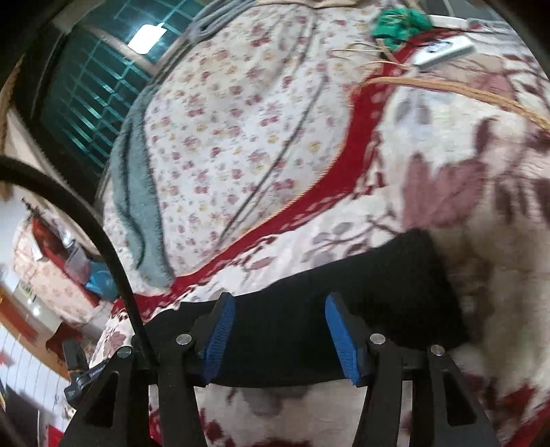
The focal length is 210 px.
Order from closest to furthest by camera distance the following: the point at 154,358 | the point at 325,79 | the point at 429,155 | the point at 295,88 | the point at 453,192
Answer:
1. the point at 154,358
2. the point at 453,192
3. the point at 429,155
4. the point at 325,79
5. the point at 295,88

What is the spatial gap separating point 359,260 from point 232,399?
0.632 ft

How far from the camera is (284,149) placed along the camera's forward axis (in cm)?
41.4

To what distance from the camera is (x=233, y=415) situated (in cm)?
16.2

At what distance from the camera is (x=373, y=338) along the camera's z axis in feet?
0.238

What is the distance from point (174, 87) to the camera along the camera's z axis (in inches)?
17.19

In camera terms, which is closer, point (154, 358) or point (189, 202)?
point (154, 358)

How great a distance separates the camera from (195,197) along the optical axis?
0.552 metres

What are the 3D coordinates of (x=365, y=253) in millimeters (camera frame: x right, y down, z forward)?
(81, 9, 182)

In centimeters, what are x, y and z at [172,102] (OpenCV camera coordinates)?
(-30.3, -41.0, 45.8)

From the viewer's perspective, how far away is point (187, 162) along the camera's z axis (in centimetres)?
53.4

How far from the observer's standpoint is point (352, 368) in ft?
0.217

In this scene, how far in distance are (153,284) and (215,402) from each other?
701 millimetres

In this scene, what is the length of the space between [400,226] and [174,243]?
0.629 m

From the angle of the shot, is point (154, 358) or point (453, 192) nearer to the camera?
point (154, 358)

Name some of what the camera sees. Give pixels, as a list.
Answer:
- black cable (102, 234)
- blanket (481, 213)

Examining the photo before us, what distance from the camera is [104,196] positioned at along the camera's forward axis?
100.5 centimetres

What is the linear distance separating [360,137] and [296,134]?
0.148 meters
